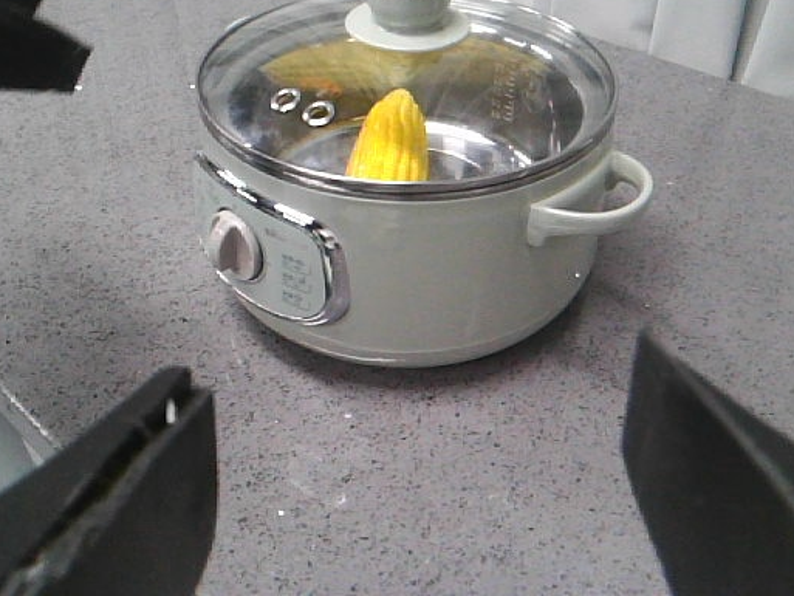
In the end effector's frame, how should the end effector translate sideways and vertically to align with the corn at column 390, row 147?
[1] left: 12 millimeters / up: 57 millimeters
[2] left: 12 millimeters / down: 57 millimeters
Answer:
2
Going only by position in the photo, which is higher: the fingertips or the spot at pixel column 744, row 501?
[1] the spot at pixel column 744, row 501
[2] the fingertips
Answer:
2
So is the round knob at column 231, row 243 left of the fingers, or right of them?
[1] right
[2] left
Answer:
2
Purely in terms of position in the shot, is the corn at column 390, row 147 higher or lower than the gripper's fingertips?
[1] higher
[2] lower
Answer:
1
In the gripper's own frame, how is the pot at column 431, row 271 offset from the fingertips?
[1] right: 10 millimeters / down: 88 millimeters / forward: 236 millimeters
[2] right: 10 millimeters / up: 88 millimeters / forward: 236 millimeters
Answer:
1
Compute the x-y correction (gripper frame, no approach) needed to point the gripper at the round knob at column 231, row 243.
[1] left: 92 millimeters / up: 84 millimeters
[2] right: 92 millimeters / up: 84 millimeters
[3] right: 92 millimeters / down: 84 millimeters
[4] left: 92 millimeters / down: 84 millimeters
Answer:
4
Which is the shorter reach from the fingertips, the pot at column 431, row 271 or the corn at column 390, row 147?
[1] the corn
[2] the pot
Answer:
2
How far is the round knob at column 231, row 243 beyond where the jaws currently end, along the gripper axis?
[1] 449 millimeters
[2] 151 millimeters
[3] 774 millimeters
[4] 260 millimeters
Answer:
4
